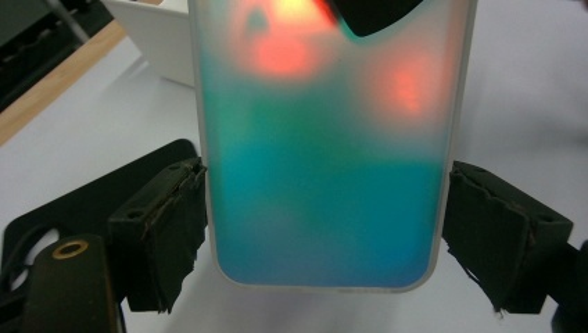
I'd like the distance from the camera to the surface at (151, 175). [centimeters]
24.6 cm, roughly.
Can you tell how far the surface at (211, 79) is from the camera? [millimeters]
Its depth is about 79 mm.
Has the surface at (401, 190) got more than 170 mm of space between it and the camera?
Nope
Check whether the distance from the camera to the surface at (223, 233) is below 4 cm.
Nope
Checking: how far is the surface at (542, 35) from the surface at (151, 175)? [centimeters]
Somewhere around 37.1 cm.
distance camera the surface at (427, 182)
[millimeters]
81 mm or so.
